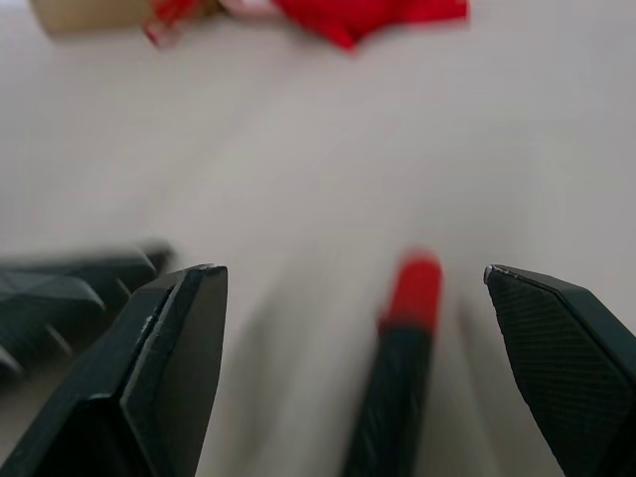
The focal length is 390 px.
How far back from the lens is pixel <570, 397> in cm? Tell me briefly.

The range from the camera to pixel <570, 397> is 6.7 cm.

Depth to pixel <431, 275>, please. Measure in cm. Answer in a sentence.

As far as I can tell, pixel <431, 275> is 12.9 cm from the camera.

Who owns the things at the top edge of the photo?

I can't tell from the photo who owns them.

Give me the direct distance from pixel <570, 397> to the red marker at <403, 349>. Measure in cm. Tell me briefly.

Pixel <570, 397> and the red marker at <403, 349> are 4.6 cm apart.

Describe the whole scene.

Two black gripper jaws reach in over a pale surface, with a dark, red-tipped stick that looks like a marker between them. A blurry dark object with white marks is at the left, and some red and tan items lie at the top edge.

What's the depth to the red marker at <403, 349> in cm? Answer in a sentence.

The red marker at <403, 349> is at a depth of 10.9 cm.

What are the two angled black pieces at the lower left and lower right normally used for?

Grasping and holding objects

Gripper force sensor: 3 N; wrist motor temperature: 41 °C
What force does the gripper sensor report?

3 N

